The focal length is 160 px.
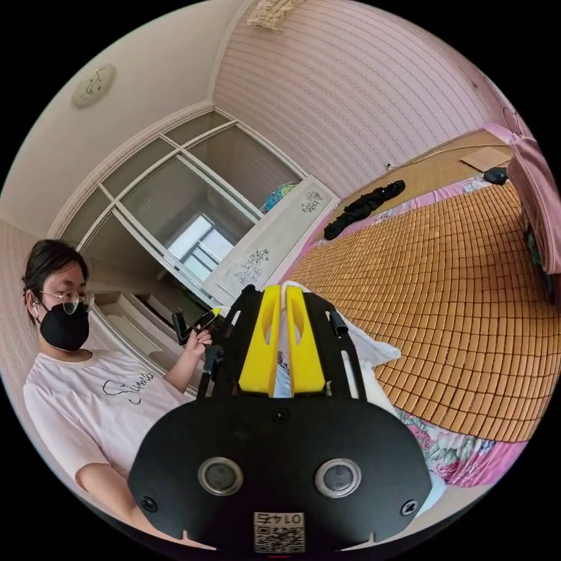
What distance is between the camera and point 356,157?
1266 millimetres

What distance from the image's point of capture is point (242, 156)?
1.85m

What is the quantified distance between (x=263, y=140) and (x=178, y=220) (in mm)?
1463

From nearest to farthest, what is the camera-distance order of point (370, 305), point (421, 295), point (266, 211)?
1. point (421, 295)
2. point (370, 305)
3. point (266, 211)

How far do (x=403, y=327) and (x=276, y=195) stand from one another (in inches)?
75.86

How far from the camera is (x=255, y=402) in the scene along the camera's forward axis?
1.84 inches

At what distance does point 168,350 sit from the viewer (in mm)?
2091

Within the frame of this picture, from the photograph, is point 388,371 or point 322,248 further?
point 322,248

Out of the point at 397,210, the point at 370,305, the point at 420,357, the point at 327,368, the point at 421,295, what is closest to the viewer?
the point at 327,368

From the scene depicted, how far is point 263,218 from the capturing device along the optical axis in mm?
1507

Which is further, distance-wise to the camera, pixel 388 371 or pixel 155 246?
pixel 155 246

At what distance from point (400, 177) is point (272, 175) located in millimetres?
1647

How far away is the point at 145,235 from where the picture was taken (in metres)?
1.16

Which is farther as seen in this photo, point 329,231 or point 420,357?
point 329,231

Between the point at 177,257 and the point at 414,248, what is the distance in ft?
5.52

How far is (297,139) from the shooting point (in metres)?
1.43

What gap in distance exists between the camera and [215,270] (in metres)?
1.34

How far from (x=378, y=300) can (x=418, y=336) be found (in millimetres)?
200

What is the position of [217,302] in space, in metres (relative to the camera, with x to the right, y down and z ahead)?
(-0.569, 0.143, 1.377)

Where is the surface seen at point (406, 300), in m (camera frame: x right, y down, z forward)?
(0.357, 0.042, 0.392)

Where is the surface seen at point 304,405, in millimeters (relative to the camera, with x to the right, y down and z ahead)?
(7, 39, 46)

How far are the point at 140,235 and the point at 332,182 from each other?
2.15 m

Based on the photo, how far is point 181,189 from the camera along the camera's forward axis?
4.370 ft
